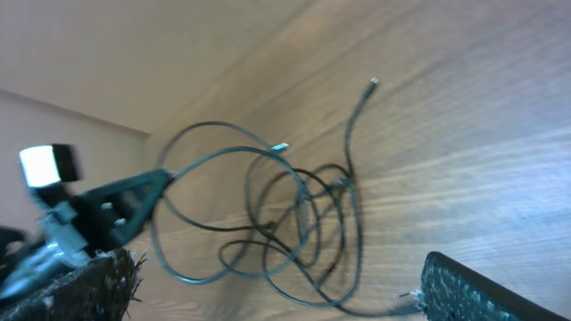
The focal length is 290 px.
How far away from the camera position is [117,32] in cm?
62.0

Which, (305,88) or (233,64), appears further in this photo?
(233,64)

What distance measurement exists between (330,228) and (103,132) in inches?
36.81

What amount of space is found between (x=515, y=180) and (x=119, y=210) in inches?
15.14

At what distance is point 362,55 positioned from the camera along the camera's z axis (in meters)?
0.43

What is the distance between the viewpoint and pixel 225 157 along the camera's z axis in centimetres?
64.5

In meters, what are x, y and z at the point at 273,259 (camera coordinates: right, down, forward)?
(-0.016, 0.163, 0.468)

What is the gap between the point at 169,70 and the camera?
2.420 feet

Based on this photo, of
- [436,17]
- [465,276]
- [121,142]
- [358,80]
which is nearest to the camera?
[465,276]

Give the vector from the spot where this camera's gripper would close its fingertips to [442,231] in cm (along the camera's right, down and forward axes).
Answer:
(16.7, 4.1, 20.7)

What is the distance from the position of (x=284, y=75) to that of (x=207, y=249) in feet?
1.29

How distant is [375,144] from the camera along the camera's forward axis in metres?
0.38

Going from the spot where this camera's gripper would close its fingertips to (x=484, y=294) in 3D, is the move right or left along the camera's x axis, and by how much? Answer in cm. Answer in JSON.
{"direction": "right", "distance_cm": 4.7}

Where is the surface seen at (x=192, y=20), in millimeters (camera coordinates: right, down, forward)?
(-187, -285, 595)

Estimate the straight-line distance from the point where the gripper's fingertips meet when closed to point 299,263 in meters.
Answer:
0.35

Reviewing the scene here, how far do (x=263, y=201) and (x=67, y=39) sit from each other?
57.3 centimetres

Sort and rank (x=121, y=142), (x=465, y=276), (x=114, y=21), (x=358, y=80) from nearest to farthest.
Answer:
(x=465, y=276) < (x=358, y=80) < (x=114, y=21) < (x=121, y=142)

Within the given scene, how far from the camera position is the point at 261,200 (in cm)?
52.2

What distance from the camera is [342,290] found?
369 millimetres

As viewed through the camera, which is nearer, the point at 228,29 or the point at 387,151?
the point at 387,151

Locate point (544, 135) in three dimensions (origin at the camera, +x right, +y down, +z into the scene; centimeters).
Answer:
(23.6, -2.1, 26.0)

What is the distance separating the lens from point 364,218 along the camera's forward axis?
370 millimetres

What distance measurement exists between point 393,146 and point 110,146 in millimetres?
982

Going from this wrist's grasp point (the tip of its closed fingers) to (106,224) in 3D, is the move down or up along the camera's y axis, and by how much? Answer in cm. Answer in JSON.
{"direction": "down", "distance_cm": 2.9}

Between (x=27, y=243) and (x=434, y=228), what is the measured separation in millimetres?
416

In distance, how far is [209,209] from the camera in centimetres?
64.6

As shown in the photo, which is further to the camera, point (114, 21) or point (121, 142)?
point (121, 142)
